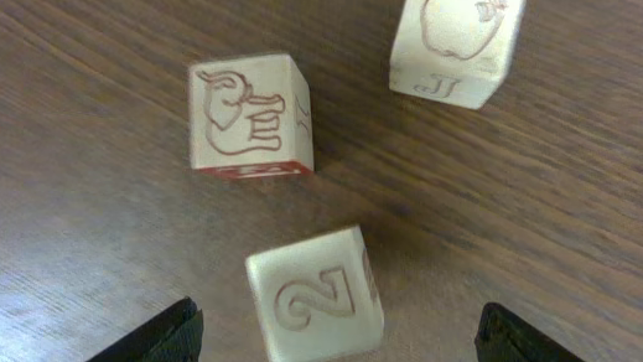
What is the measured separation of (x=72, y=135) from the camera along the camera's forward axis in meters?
0.16

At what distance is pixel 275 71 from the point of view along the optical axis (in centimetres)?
11.6

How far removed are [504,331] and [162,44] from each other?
15.0cm

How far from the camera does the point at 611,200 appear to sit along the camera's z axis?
12.6cm

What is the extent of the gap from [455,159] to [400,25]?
4.9cm

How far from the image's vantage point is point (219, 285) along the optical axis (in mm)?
143

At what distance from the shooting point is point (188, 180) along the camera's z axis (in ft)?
0.49

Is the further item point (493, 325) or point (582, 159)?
point (582, 159)

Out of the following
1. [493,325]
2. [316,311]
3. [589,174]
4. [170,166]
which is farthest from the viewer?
[170,166]

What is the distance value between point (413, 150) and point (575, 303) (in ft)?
0.23

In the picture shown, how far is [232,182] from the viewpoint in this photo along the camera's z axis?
14.7 centimetres

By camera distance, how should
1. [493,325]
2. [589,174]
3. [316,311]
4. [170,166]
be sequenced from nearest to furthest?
[493,325], [316,311], [589,174], [170,166]

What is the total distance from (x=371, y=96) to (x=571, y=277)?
0.292 feet

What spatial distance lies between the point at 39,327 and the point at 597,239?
0.650 feet

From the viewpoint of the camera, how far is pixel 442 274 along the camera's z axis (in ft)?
0.43

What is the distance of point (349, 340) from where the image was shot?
0.10m

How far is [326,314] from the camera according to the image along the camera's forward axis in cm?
10.6

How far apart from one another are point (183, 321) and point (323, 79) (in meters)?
0.09

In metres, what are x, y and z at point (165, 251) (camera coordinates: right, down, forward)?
(-0.056, 0.025, 0.147)

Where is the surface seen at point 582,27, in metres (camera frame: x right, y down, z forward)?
(0.090, -0.053, 0.133)

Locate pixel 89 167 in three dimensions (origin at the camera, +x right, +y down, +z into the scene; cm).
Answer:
(-8.8, -0.5, 15.6)

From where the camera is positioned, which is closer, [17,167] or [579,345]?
[579,345]

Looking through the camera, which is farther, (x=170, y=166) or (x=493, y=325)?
(x=170, y=166)
